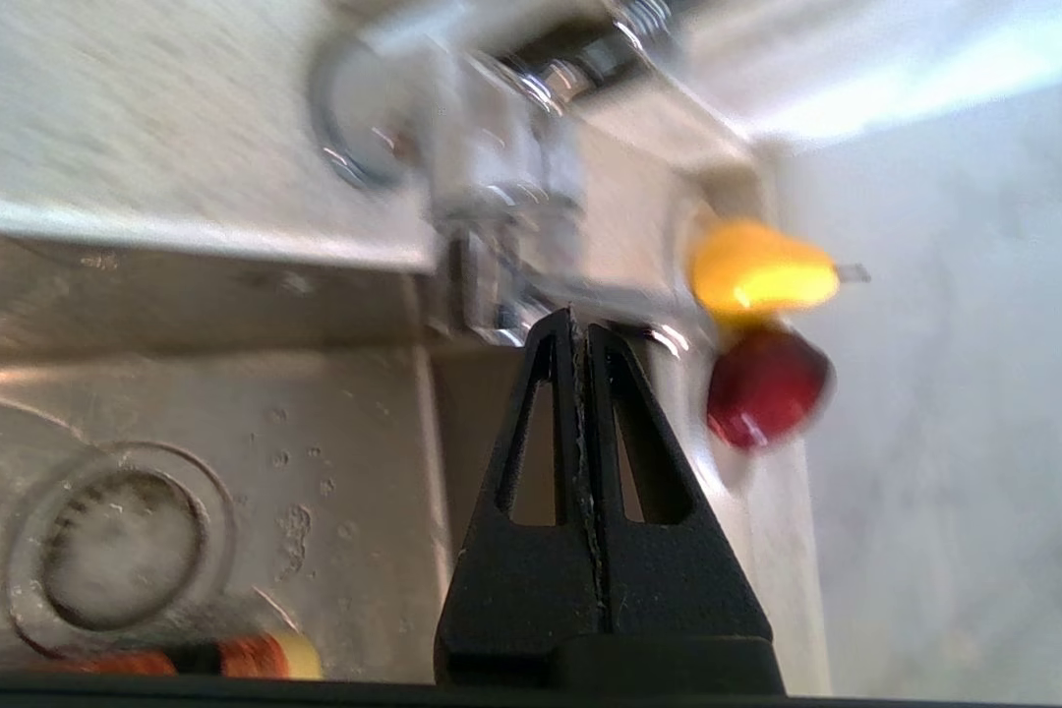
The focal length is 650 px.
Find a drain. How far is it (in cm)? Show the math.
Pixel: (122, 542)
Endpoints: (92, 483), (146, 618)
Size in pixels = sqrt((146 - 92)^2 + (618 - 483)^2) = 145 px
Real size ≈ 8.4 cm
Depth = focal length * real size / size in pixels = 650 * 8.4 / 145 = 37.7 cm
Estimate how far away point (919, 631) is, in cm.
46.3
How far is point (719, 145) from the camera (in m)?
0.45
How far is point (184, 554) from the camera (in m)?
0.39
